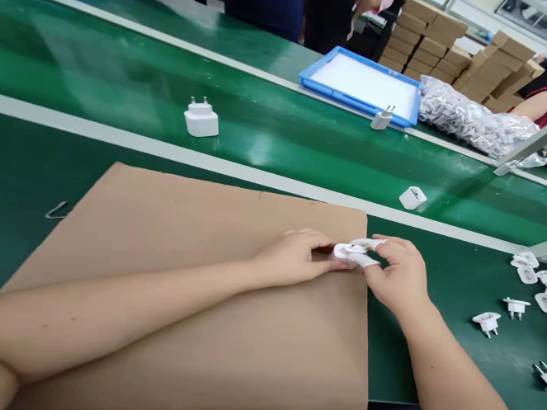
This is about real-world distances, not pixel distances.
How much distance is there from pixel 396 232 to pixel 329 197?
0.149 meters

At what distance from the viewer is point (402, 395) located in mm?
253

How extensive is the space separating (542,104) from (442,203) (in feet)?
2.918

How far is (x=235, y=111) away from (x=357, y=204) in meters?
0.389

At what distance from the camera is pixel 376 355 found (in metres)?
0.288

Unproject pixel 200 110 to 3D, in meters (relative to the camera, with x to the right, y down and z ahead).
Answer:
(-0.106, -0.201, 0.510)

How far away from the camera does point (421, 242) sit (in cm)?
42.4

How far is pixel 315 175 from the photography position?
1.810 ft

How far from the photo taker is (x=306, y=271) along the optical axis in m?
0.310

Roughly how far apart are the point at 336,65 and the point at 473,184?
2.227 ft

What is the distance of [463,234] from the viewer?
0.443m

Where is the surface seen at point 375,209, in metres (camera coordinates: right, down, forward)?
(0.188, 0.009, 0.459)

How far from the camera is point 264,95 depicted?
68.5cm

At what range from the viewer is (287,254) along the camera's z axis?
309mm

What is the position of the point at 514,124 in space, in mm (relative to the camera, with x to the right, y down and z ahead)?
(740, -350, 669)

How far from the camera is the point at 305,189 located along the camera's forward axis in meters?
0.468

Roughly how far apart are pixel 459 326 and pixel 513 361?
0.109 meters
